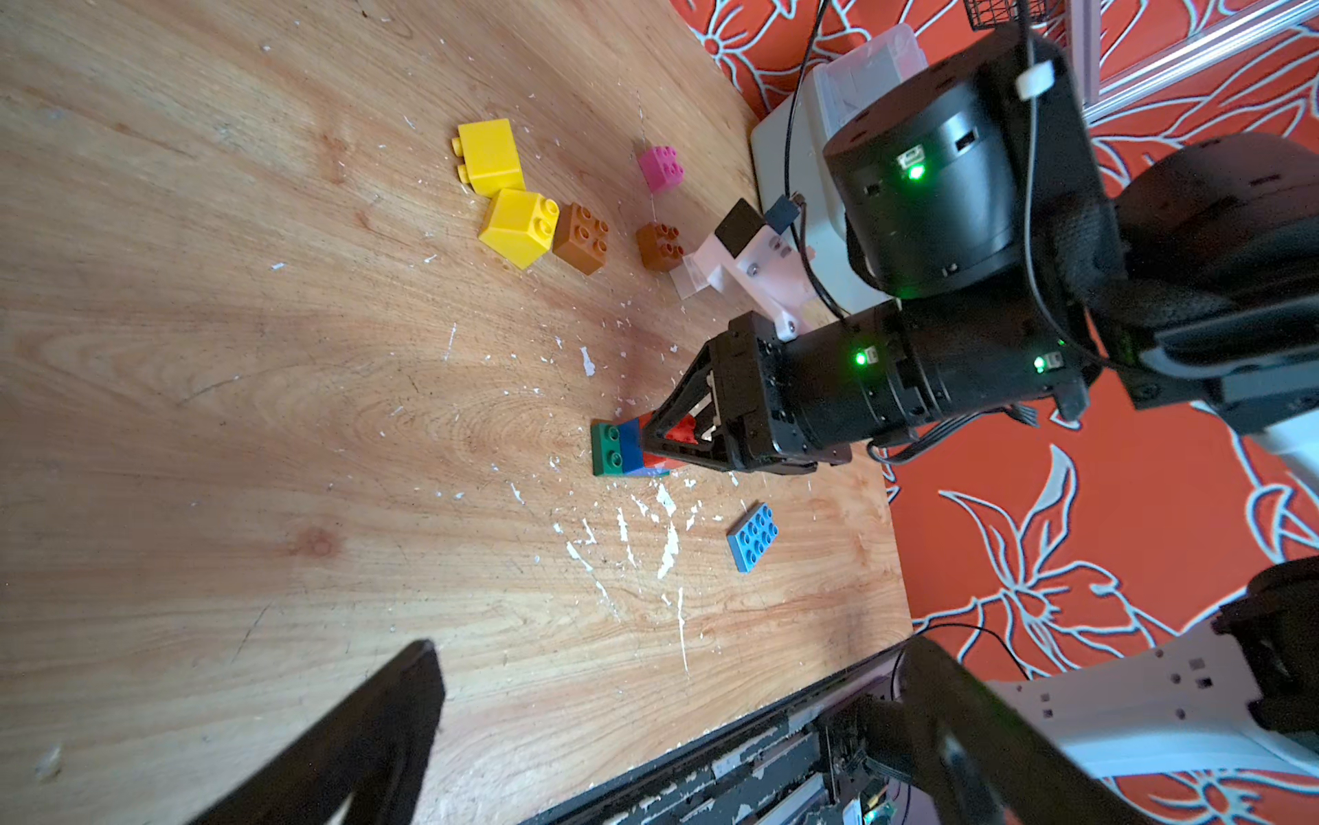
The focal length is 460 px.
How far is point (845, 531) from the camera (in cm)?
58.3
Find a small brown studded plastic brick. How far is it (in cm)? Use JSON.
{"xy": [657, 236], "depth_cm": 38.5}
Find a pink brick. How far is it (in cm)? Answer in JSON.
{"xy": [661, 167], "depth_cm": 41.6}
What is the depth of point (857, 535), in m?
0.612
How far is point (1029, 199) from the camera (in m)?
0.160
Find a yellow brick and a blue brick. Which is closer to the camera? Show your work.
Yellow brick: pixel (519, 225), depth ≈ 26.7 cm
Blue brick: pixel (753, 534), depth ≈ 40.1 cm
Compare the depths: 26.7 < 40.1
Answer: yellow brick
